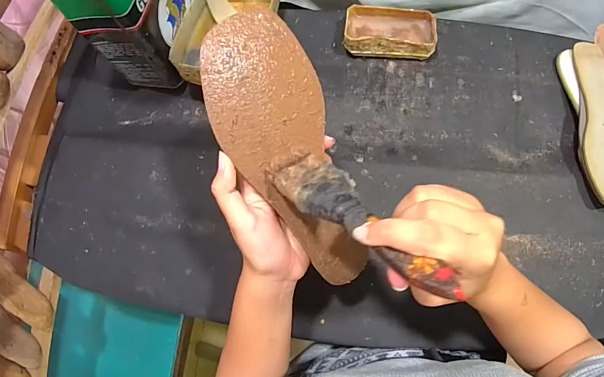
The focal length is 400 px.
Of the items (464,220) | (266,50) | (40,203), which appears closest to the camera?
(464,220)

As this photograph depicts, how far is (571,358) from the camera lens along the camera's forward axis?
29.1 cm

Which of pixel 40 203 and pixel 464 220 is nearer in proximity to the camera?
pixel 464 220

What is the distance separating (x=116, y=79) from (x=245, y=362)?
49.9 centimetres

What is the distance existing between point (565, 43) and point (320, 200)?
542 mm

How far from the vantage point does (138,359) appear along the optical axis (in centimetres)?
71.8

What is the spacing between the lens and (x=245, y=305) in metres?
0.321

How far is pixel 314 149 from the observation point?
11.87 inches

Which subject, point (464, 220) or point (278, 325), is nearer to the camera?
point (464, 220)

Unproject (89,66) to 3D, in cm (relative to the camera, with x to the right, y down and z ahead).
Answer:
(-37.5, -19.6, 59.6)

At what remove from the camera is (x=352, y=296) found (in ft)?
1.494

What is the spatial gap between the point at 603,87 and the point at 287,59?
47.9cm

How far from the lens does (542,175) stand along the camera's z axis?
1.511 ft

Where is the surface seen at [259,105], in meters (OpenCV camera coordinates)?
(-0.031, -0.059, 0.279)

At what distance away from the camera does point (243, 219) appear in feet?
0.920

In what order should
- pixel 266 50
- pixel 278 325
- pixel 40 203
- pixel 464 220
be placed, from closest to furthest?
pixel 464 220, pixel 266 50, pixel 278 325, pixel 40 203

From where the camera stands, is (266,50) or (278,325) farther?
(278,325)

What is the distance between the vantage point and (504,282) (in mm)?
271

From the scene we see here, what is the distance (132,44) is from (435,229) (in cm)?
43.4

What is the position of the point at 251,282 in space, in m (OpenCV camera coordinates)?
(-0.041, 0.075, 0.309)

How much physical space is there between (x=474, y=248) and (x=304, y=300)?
0.296m

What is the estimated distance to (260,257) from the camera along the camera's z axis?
289mm

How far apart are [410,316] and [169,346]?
507mm
